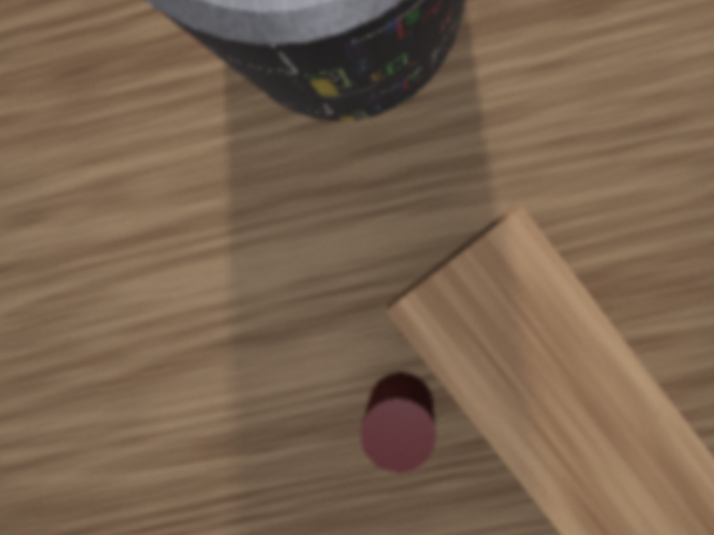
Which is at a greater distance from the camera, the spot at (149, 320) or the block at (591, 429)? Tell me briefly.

The spot at (149, 320) lies farther out.

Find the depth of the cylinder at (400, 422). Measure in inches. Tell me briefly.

Around 7.8 inches.

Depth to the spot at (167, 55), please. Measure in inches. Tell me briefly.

Its depth is about 9.1 inches.

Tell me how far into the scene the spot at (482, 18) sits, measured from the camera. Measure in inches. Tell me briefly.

That's 8.7 inches.

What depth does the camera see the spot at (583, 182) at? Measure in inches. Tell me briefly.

8.8 inches.

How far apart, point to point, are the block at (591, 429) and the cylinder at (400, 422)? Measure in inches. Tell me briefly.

My estimate is 2.2 inches.

